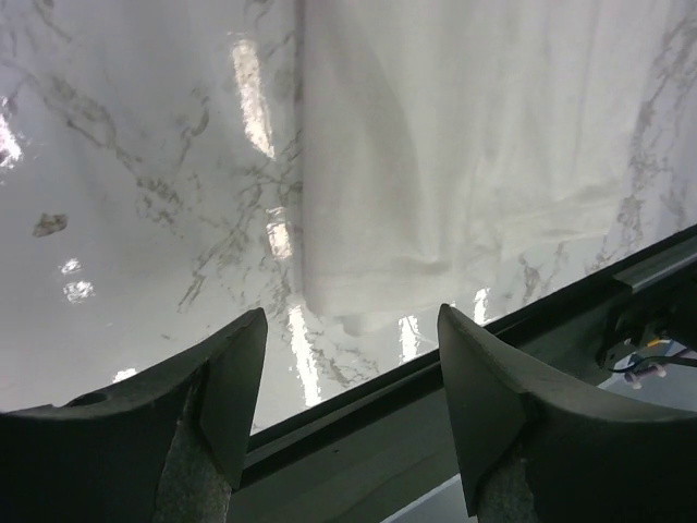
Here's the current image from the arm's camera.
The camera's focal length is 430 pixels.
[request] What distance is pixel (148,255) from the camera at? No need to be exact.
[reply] around 6 in
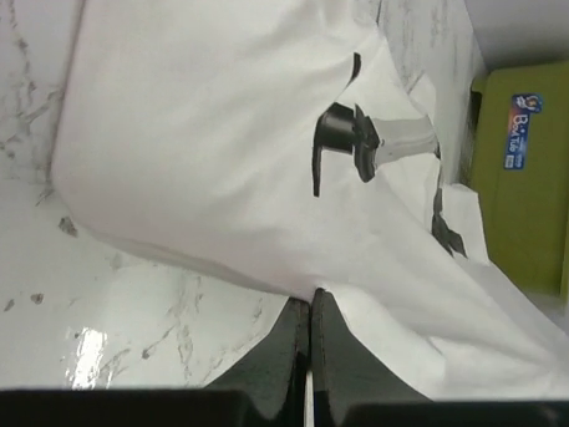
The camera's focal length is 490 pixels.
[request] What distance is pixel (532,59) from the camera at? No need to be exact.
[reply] around 31 in
